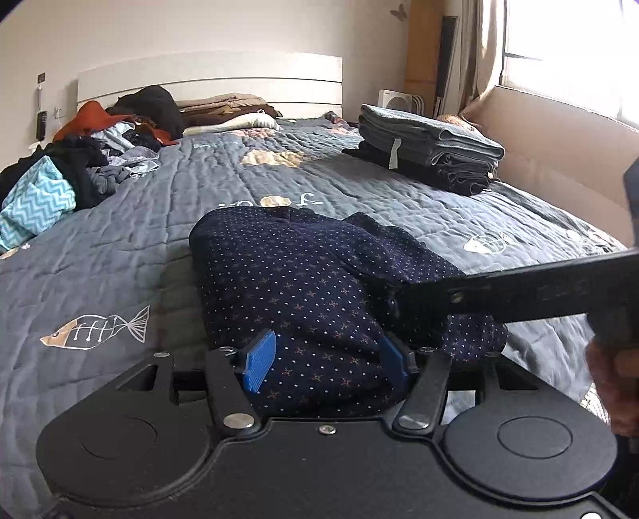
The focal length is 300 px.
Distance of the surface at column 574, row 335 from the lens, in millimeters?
Roughly 264 millimeters from the viewpoint.

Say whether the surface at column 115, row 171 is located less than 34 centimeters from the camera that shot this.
no

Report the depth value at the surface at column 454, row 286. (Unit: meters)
It's about 0.132 meters away.

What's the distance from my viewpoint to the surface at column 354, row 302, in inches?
Somewhere near 8.6 inches.

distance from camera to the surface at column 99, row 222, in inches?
Somewhere near 16.3 inches.

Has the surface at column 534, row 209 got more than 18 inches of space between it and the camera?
yes

